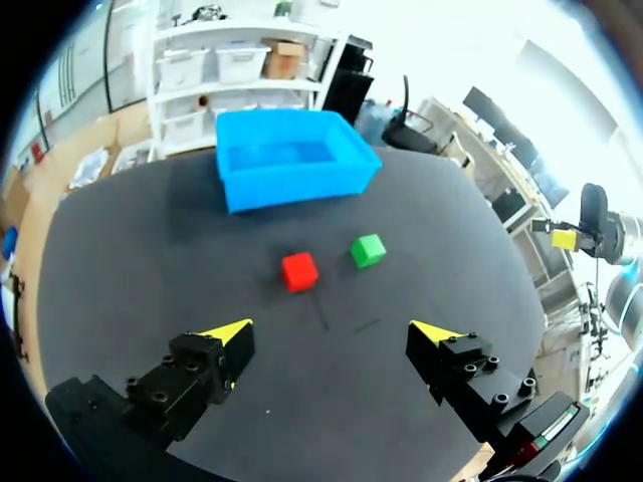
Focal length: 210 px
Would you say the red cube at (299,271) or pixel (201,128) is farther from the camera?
Pixel (201,128) lies farther out.
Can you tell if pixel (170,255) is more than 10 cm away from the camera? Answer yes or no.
yes
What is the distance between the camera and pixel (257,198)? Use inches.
It's about 10.3 in away.
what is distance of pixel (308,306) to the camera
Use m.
Depth: 0.231 m.
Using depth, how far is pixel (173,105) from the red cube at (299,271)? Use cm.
Looks like 155.3 cm.
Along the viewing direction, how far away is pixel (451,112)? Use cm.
Estimated at 176.5 cm.
